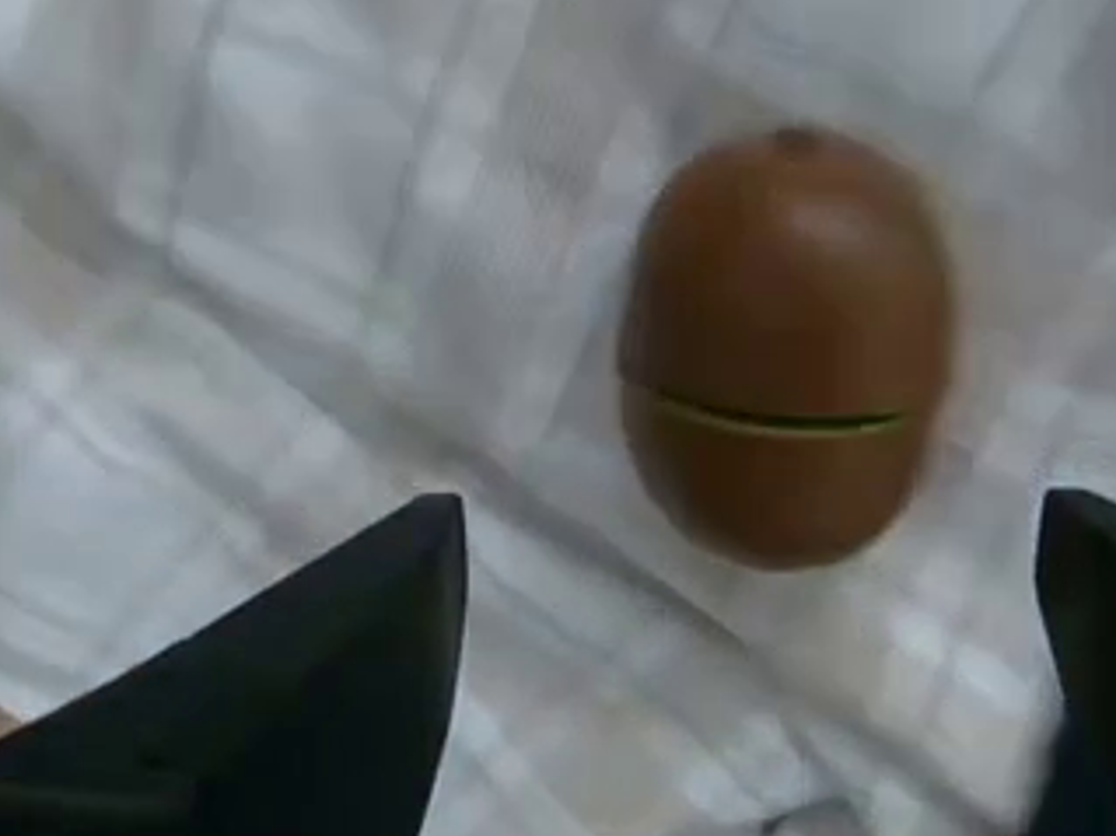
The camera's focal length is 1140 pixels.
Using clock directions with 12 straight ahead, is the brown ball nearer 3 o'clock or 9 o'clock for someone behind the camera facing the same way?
3 o'clock
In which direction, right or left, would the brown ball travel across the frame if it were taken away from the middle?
right
